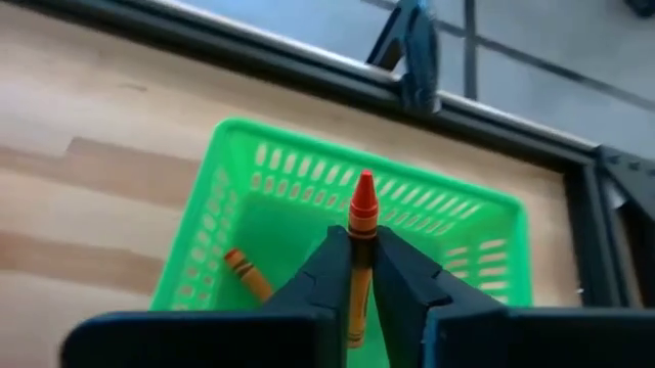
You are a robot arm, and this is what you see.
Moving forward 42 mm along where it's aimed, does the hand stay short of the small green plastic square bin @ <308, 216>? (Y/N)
Y
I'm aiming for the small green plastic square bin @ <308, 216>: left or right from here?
left
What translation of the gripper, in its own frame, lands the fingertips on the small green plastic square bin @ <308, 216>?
25 mm left, 29 mm down, 76 mm forward
